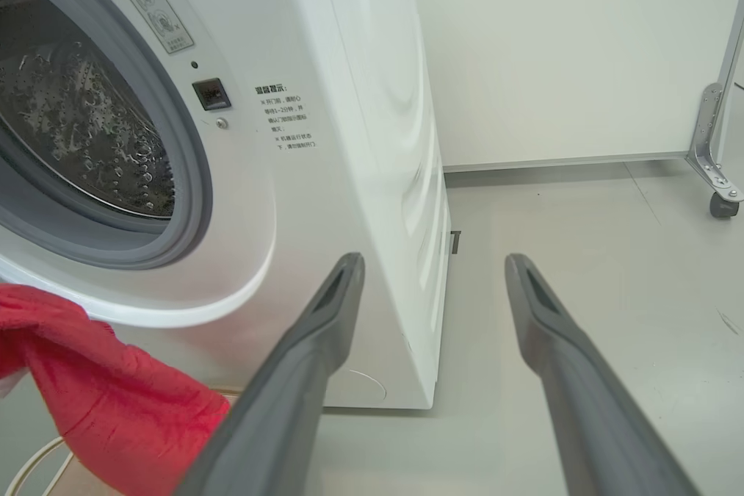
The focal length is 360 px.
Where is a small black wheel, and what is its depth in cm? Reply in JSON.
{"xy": [725, 208], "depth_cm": 71.7}
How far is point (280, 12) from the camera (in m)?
0.21
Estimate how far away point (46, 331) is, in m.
0.24
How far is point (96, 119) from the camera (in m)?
0.54
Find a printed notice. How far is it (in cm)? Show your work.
Position in the image: (281, 101)
Opposite edges: (268, 122), (308, 110)
Apparent size = sqrt((308 - 268)**2 + (122 - 110)**2) = 42 px
Physical size ~ 3.0 cm
Distance from the camera = focal length * physical size / apparent size = 360 * 3.0 / 42 = 25.7 cm
